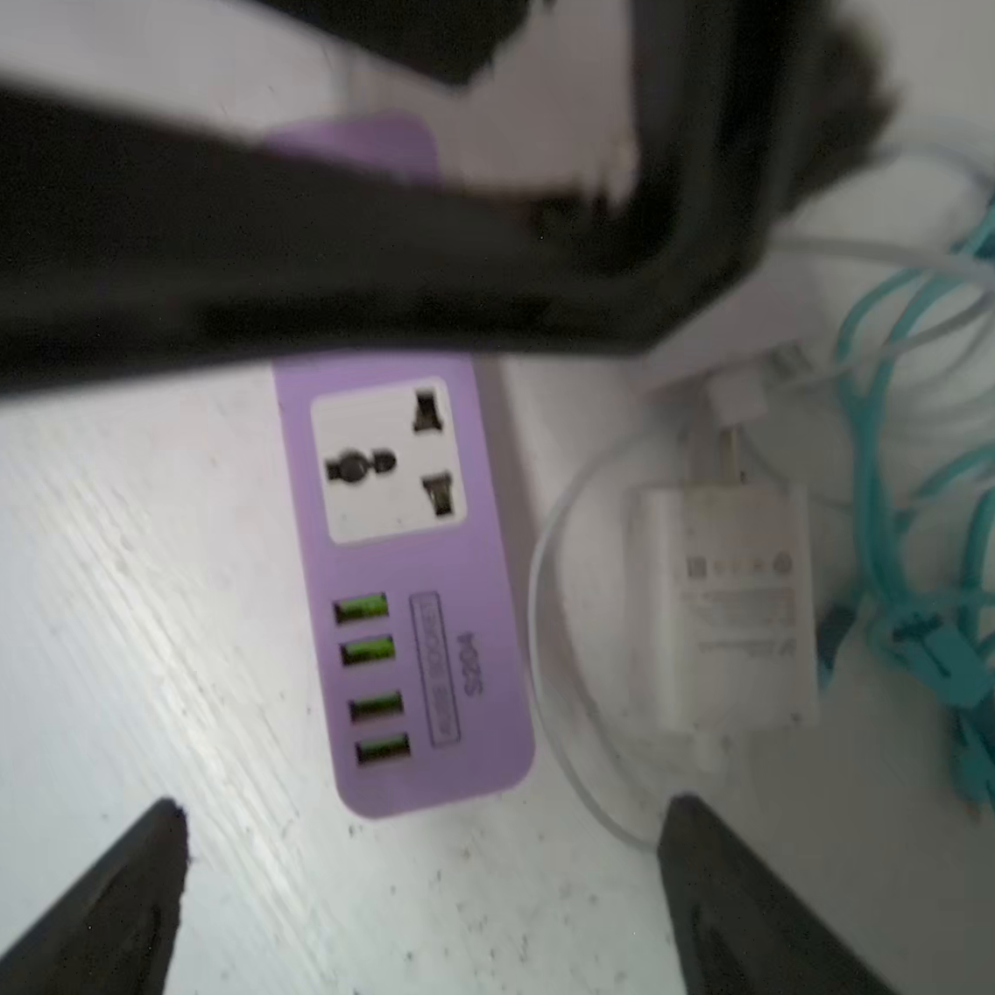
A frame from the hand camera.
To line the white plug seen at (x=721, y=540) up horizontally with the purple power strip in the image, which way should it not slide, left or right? right
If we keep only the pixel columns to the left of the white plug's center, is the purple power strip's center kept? yes
